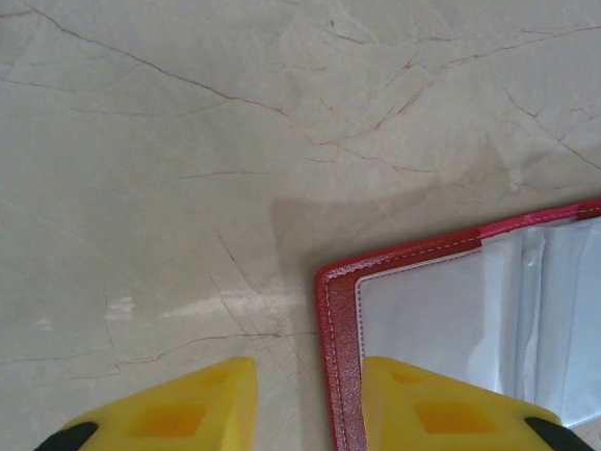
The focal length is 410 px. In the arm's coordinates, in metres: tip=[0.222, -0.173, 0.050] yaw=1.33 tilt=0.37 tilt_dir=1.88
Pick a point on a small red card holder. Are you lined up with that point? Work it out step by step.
Small red card holder: at (336, 280)
Where the gripper would land: (272, 310)
Gap right in the picture ≈ 0.019 m
Gap up in the picture ≈ 0.009 m
Picture right, in the arm's axes = (cos(yaw), sin(yaw)) = (cos(1.33), sin(1.33)) = (0.238, 0.971)
Picture up, in the arm's axes = (-sin(yaw), cos(yaw)) = (-0.971, 0.238)
Move = gap right · picture right + gap up · picture up = 0.019 · (0.238, 0.971) + 0.009 · (-0.971, 0.238) = (-0.004, 0.021) m
New position = tip + move = (0.222, -0.173) + (-0.004, 0.021) = (0.218, -0.152) m
Length of the move = √((-0.004)² + 0.021²) = 0.021 m
Lined up (within 0.02 m)? 0.021 ≥ 0.02, so no
